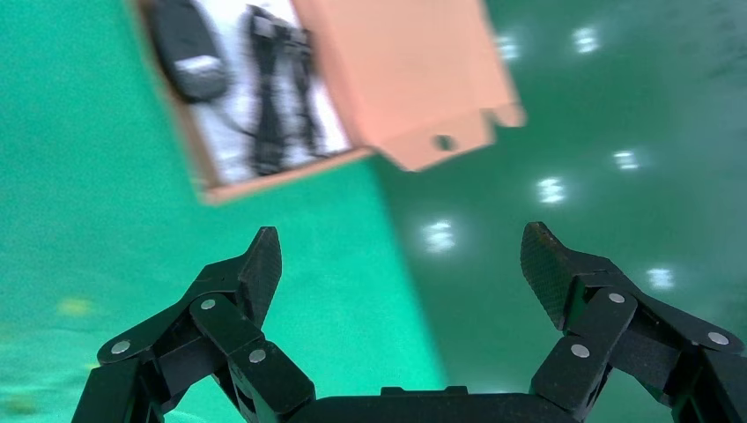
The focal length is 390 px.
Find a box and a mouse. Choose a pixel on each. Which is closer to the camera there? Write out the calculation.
Box: at (410, 66), depth ~ 45.3 cm
Mouse: at (193, 63), depth ~ 38.1 cm
Depths: 38.1 < 45.3
Closer: mouse
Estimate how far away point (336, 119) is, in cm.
45.9
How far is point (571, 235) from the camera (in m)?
0.626
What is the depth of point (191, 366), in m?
0.098
